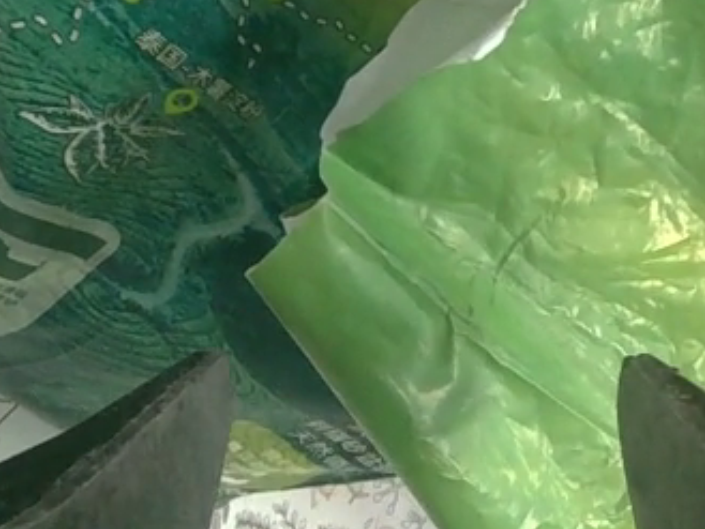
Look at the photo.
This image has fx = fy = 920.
The real-world distance between the spot at pixel (x=386, y=48) and the spot at pixel (x=215, y=266) is approximately 57 millimetres.
The z-distance from the camera to the spot at pixel (x=448, y=251) is 149 millimetres.
Comparing how far the spot at pixel (x=170, y=95) and the spot at pixel (x=215, y=266) are from the camera, the farther is the spot at pixel (x=215, y=266).
The range from the camera to the spot at pixel (x=408, y=37) is 132 millimetres.
